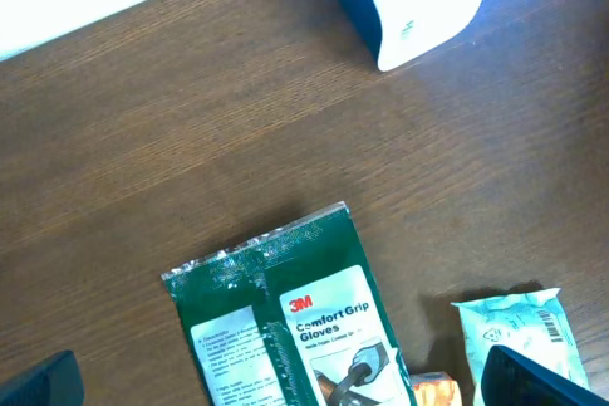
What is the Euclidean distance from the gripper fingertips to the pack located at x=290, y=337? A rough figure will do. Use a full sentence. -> Measured at the fingertips, my distance to the pack located at x=290, y=337 is 18 centimetres.
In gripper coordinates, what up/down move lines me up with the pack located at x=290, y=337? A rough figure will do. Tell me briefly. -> It's 11 centimetres down.
